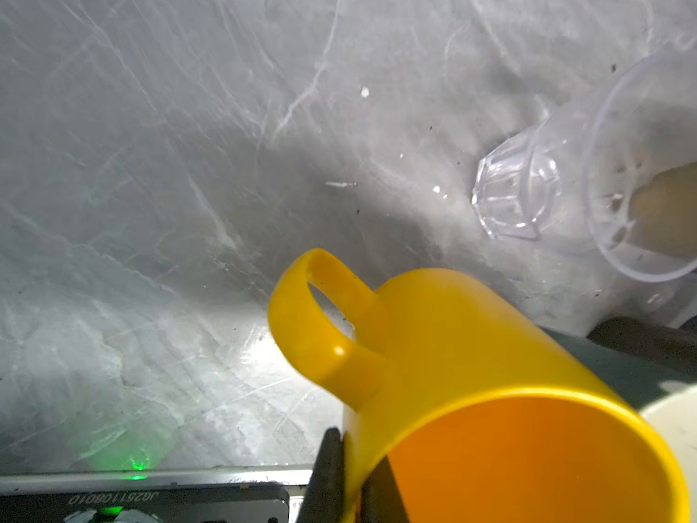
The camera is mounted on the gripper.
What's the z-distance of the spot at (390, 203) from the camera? Its depth is about 19.5 cm.
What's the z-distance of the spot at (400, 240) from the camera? Its depth is about 19.9 cm.
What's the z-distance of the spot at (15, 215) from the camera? Its depth is about 16.3 cm.
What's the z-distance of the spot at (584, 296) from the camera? Its depth is about 22.7 cm.
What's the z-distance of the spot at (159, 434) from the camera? Its depth is about 18.6 cm.
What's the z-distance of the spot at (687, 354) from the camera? Its depth is about 18.3 cm.
